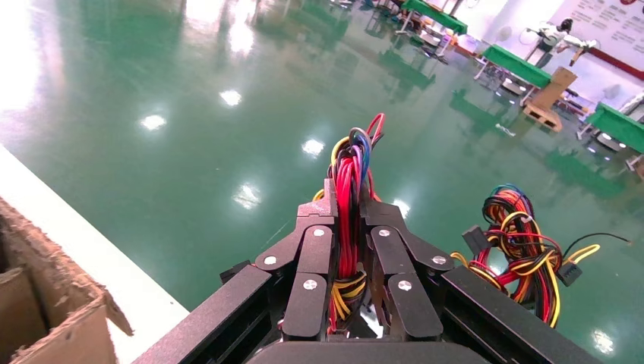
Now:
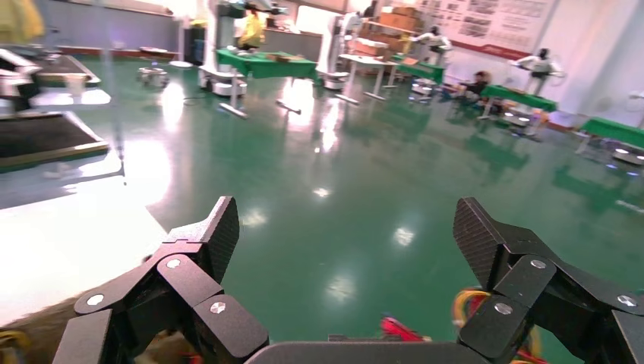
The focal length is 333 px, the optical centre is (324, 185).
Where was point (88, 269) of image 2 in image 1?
out of view
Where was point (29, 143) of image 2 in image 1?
out of view
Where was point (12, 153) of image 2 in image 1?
out of view
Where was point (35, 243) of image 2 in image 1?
out of view
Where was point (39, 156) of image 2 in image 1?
out of view
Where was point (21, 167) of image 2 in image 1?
out of view
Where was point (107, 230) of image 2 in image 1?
out of view
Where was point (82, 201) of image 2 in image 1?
out of view
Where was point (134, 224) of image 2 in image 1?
out of view
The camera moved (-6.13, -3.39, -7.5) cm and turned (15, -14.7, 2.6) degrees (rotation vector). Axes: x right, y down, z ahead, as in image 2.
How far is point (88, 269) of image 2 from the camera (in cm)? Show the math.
Same point in image 1: out of view, so can't triangulate
Depth by eye ≈ 75.9 cm
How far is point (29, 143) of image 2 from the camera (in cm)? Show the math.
Same point in image 1: out of view, so can't triangulate
Depth by eye ≈ 158.8 cm
